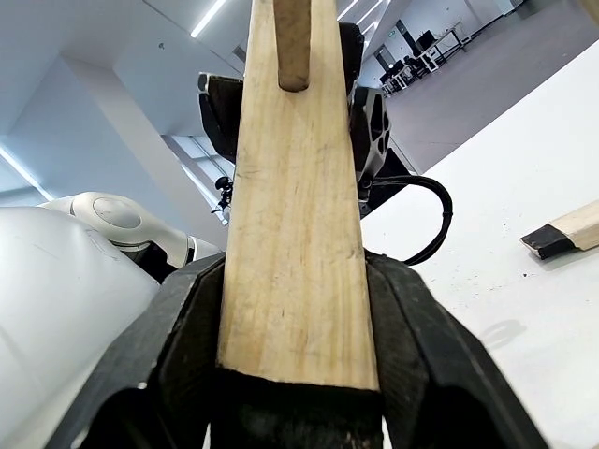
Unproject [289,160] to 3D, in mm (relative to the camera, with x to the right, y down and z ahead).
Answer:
(-3, -28, 97)

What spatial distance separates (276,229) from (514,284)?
27.8cm

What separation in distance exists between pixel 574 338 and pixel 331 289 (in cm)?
22.7

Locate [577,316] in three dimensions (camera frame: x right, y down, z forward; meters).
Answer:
(0.206, 0.054, 0.206)

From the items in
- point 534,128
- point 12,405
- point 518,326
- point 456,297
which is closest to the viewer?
point 12,405

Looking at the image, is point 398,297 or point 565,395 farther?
point 565,395

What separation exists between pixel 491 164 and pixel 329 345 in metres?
0.521

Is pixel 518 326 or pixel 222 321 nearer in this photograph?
pixel 222 321

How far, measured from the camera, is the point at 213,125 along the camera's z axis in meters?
0.137

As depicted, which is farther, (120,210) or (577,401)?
(120,210)

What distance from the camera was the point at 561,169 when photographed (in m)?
0.337

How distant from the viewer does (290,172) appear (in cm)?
9.6

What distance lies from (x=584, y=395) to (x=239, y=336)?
223 millimetres

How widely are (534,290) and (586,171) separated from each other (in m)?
0.170

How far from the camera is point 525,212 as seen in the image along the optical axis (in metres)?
0.328

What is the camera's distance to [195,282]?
2.82 inches

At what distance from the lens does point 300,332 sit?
73 millimetres

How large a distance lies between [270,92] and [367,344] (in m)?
0.094

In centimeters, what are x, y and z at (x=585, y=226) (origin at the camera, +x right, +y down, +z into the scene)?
(23.8, -1.3, 23.2)

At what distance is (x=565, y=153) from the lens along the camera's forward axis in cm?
35.1

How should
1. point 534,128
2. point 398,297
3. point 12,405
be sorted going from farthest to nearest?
1. point 534,128
2. point 12,405
3. point 398,297

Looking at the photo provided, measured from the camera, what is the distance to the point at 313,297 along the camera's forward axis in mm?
77

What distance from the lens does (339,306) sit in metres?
0.075
